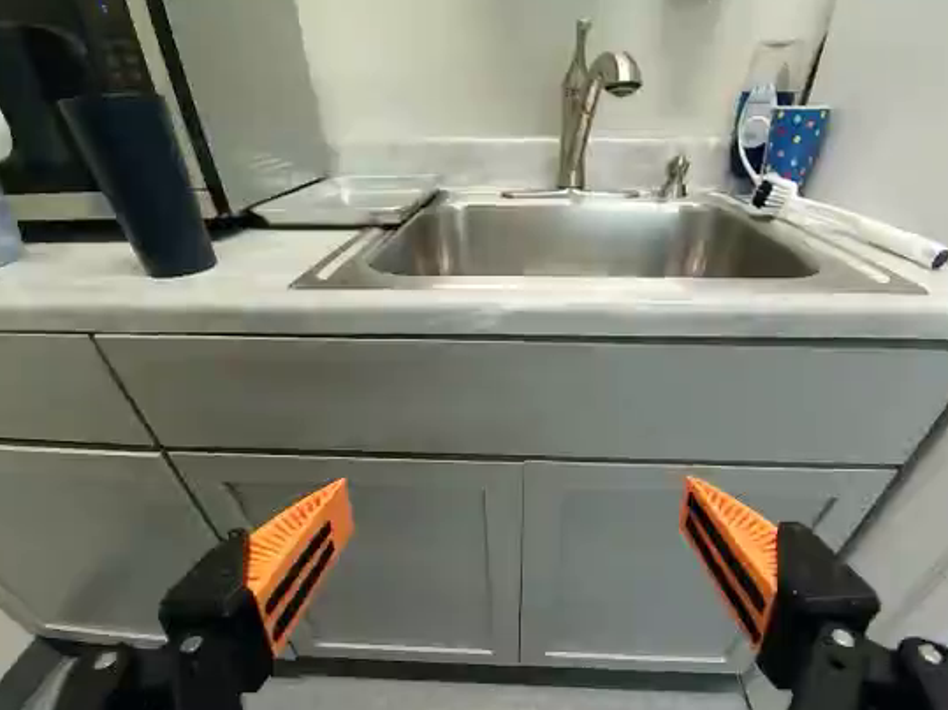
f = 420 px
Query: Suppose the faucet at <614, 72> is pushed on its left side, camera view. Does it slide toward the dark cup at <122, 129>?
Result: No.
Query: If the dark cup at <122, 129> were pushed sideways until it fit snugly against the faucet at <614, 72>, which way would it travel in the photo, left or right?
Result: Right.
